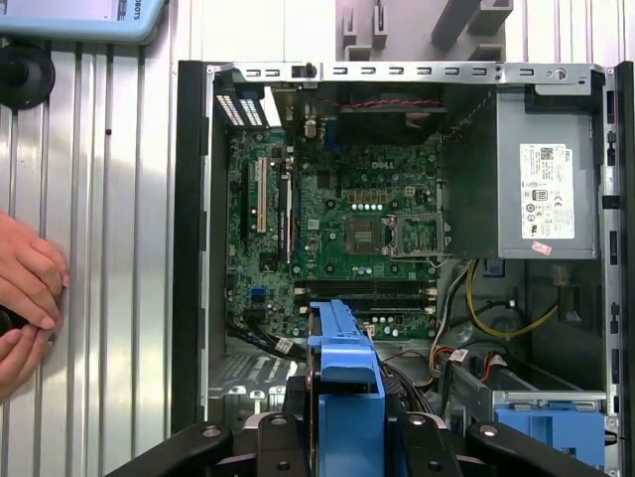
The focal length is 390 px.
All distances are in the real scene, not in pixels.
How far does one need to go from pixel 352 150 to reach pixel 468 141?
0.134m

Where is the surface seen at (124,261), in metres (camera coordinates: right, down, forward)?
(-0.237, 0.022, 0.484)

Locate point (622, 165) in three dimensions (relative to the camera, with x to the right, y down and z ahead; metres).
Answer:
(0.241, -0.062, 0.305)

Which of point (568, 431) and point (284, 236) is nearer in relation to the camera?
point (568, 431)

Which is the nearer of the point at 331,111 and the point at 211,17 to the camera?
the point at 331,111

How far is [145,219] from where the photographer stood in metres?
0.486

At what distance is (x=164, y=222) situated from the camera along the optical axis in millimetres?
485

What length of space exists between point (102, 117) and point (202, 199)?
283 mm

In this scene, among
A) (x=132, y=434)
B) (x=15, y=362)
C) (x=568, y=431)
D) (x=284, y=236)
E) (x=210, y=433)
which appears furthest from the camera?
(x=132, y=434)

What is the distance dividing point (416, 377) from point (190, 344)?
27.1 cm

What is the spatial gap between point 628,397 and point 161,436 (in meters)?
0.476

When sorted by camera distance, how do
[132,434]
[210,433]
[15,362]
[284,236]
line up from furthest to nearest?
[132,434], [15,362], [284,236], [210,433]

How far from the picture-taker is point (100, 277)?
48.3cm

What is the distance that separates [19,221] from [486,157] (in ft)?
1.770

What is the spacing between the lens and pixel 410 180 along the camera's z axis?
463 millimetres

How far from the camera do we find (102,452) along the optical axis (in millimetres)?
474

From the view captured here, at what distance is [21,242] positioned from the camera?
454 mm

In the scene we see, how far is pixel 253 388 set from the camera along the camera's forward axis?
1.066 ft

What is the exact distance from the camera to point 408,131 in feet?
1.224

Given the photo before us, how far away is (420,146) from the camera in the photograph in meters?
0.464

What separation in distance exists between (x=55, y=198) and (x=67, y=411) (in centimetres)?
26.4

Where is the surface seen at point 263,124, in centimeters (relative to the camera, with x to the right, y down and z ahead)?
(-6.0, -13.8, 45.3)

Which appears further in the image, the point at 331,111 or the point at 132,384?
the point at 132,384
